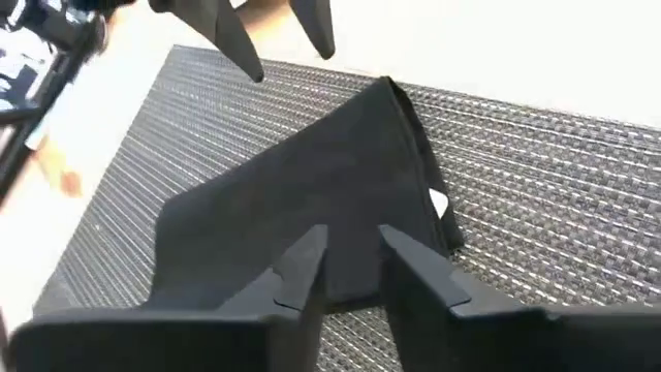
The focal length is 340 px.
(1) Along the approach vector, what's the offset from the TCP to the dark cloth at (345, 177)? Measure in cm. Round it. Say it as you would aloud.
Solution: Twelve centimetres.
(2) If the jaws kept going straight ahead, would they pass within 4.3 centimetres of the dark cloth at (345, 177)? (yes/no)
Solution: Yes.
